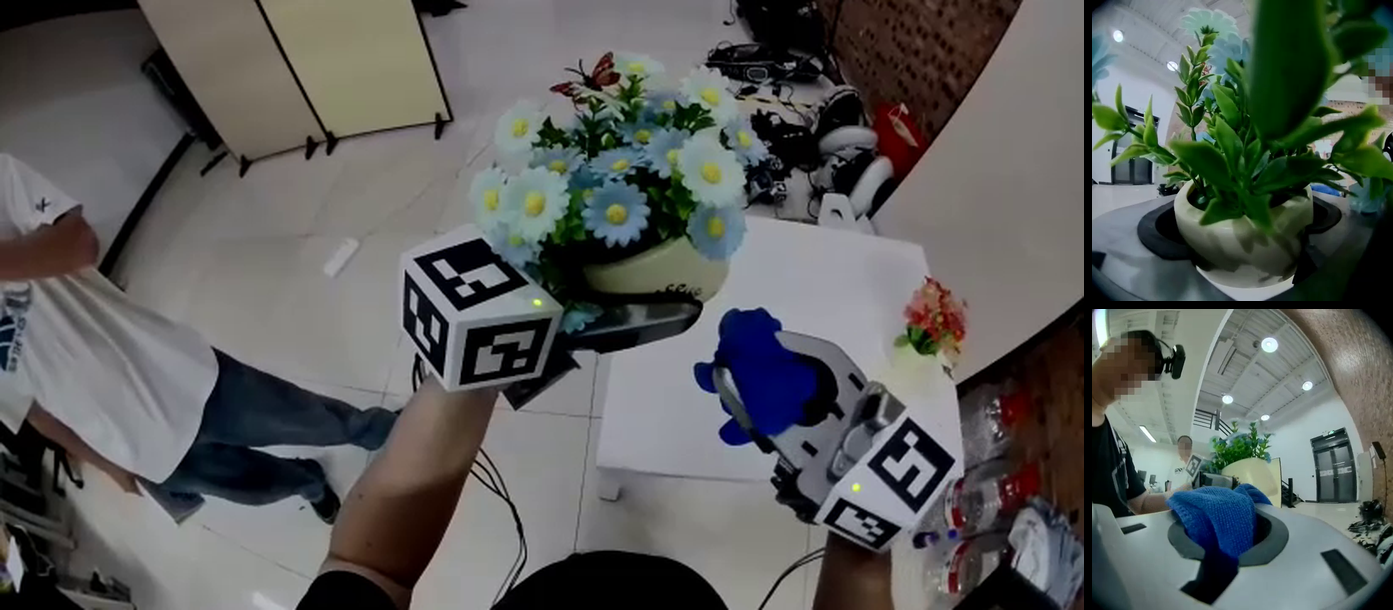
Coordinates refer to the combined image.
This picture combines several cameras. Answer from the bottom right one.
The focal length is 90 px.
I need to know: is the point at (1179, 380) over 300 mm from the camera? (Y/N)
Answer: Y.
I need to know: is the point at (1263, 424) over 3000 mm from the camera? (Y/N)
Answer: Y.
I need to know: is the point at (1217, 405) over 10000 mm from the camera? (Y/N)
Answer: N.
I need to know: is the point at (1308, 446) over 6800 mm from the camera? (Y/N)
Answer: N.
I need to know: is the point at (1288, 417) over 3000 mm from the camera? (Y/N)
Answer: Y.
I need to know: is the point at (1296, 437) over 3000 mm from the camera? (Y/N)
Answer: Y.
